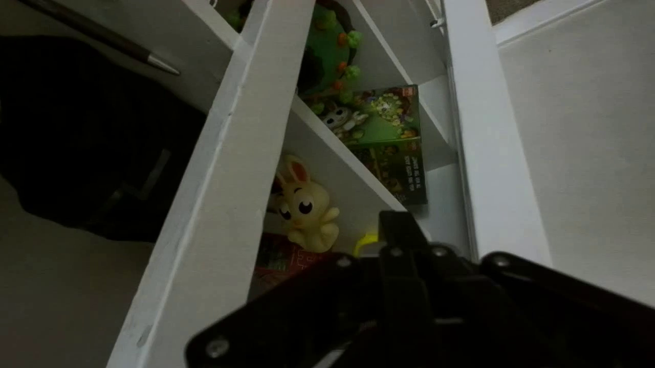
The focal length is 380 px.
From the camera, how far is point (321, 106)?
0.613m

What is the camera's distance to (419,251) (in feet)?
0.424

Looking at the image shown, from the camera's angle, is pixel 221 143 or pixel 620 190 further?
pixel 620 190

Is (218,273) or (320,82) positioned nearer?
(218,273)

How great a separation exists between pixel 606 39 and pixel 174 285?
90.3 cm

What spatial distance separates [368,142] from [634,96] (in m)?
0.487

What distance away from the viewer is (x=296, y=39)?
0.993 ft

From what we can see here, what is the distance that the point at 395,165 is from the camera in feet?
2.020

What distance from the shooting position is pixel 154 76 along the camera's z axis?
1.013 feet

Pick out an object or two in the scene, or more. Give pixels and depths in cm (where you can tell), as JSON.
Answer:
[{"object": "post", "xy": [238, 153], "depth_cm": 21.6}, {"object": "toy rabbit", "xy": [306, 214], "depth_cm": 38.6}, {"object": "pen", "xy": [100, 33], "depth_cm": 27.4}, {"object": "yellow cup", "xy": [366, 238]}, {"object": "green box", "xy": [379, 117], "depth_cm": 60.2}]

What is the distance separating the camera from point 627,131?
0.639 meters

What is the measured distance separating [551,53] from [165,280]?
0.889 meters

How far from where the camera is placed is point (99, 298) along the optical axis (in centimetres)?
52.3

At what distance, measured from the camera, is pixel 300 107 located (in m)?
0.334

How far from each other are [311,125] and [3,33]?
24.6 centimetres

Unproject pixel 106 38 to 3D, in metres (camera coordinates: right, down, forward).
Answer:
(-0.164, -0.109, 0.276)

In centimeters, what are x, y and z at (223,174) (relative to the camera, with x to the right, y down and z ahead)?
(-5.7, -0.6, 20.3)
